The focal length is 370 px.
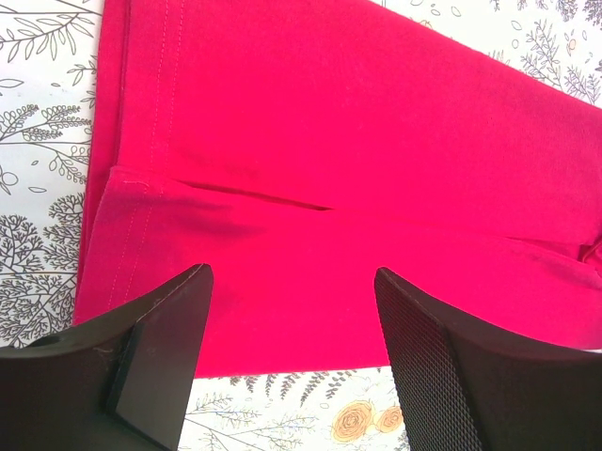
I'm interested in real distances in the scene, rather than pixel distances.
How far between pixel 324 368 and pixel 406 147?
159mm

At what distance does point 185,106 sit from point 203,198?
0.144ft

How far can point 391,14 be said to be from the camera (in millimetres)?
203

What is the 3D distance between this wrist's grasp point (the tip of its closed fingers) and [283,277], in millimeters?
71

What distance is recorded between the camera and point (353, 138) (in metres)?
0.213

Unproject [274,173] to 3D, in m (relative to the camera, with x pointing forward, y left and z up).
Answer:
(0.197, 0.010, 0.030)

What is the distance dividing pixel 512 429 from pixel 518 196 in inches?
10.71

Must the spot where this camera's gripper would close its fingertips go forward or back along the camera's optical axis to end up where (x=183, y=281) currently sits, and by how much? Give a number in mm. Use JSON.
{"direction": "back", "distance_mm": 30}

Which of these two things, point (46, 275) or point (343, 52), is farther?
point (343, 52)

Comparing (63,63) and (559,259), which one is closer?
(63,63)

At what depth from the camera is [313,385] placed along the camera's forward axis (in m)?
0.261

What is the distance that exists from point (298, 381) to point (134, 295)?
0.427 feet

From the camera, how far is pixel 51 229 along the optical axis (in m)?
0.169

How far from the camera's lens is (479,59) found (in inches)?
9.21

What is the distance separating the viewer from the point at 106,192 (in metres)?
0.152

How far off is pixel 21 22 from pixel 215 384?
206mm

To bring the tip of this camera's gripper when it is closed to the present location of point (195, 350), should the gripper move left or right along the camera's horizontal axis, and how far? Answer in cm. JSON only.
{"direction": "left", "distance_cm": 3.3}

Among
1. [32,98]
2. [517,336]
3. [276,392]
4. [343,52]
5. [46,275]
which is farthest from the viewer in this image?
[276,392]

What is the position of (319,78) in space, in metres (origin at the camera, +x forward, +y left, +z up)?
(0.196, -0.014, 0.080)

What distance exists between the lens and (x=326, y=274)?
23.2 centimetres

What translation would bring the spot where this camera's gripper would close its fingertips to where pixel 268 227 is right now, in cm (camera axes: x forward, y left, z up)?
(5.3, 1.2, 1.9)

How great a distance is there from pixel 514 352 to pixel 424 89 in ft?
0.653

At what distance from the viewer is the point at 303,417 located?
10.42 inches

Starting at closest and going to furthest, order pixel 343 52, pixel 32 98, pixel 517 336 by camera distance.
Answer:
pixel 517 336 → pixel 32 98 → pixel 343 52

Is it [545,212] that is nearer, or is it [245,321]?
[245,321]

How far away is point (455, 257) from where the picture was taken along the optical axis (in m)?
0.275

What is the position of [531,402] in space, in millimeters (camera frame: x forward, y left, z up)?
(53, -35, -25)
